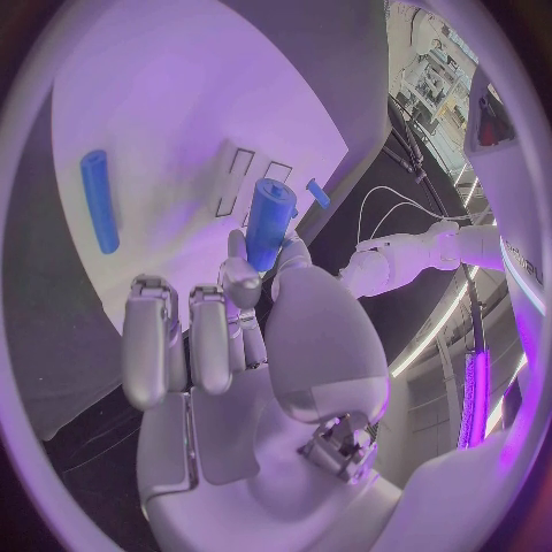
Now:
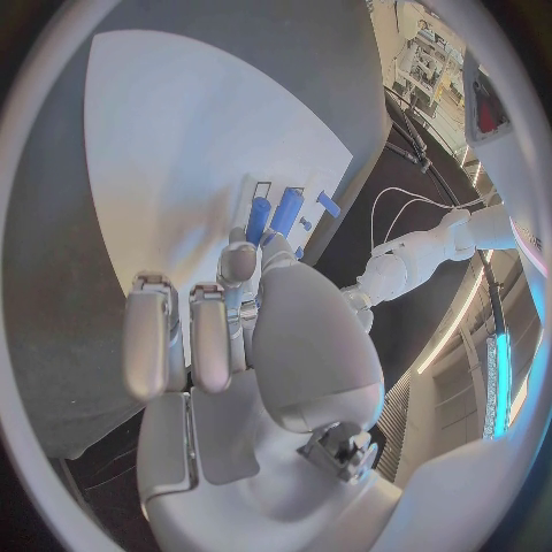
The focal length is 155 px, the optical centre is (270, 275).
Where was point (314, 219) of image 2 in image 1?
[302, 207]
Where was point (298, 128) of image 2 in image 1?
[293, 104]
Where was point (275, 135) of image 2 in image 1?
[267, 105]
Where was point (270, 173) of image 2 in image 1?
[258, 146]
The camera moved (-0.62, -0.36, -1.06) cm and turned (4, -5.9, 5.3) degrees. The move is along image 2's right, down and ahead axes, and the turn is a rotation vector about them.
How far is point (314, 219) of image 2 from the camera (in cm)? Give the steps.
Same point in image 1: (302, 207)
Lens distortion: too large to triangulate
Depth by eye ≈ 31.5 cm
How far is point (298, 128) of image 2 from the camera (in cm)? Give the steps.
Same point in image 1: (293, 104)
Lens distortion: too large to triangulate
Depth by eye ≈ 12.2 cm
